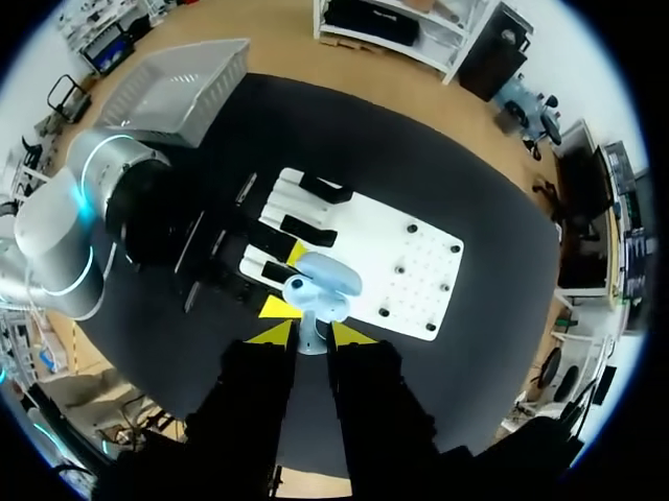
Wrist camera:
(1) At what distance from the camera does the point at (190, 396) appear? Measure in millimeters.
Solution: 251 mm
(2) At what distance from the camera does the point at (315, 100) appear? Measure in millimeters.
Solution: 324 mm
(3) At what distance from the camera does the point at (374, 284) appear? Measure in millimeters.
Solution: 283 mm
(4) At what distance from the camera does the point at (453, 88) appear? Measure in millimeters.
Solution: 1230 mm
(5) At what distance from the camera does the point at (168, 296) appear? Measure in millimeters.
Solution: 272 mm
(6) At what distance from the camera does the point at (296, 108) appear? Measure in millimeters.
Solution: 320 mm
